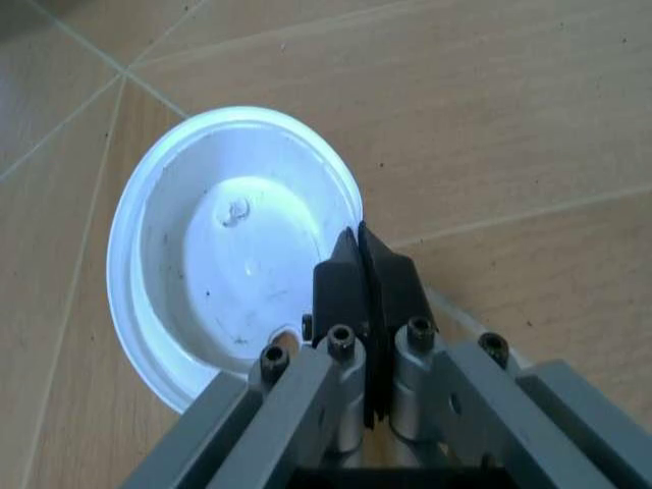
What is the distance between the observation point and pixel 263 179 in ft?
0.523

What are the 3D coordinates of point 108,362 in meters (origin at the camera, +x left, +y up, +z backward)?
(0.086, -0.035, -0.132)

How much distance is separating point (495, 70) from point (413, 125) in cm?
5.4

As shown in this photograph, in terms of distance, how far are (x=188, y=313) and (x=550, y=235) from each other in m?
0.152

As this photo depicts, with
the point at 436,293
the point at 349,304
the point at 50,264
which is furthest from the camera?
the point at 50,264

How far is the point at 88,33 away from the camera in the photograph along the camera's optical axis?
0.805 feet

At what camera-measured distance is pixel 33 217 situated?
0.172 m

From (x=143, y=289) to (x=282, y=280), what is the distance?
5.7cm

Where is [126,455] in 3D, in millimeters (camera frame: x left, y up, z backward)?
(70, -56, -117)

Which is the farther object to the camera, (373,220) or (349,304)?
(373,220)

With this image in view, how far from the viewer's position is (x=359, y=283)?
0.108 metres

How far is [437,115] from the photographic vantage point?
0.546ft

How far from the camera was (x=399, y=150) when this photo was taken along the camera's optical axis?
160 mm

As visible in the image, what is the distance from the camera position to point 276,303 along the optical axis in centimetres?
14.4

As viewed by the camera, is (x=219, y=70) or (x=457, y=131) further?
(x=219, y=70)

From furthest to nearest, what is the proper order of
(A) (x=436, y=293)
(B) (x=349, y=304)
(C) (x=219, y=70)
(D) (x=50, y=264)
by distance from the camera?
(C) (x=219, y=70) > (D) (x=50, y=264) > (A) (x=436, y=293) > (B) (x=349, y=304)

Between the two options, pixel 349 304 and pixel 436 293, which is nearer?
pixel 349 304

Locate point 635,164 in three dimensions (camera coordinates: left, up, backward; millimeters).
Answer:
(-136, 26, -140)

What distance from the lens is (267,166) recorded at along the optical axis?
157mm

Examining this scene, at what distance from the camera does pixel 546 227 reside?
13.3 centimetres

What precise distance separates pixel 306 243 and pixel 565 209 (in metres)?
0.111

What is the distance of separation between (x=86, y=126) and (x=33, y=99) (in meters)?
0.057

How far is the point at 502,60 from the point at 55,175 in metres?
0.253
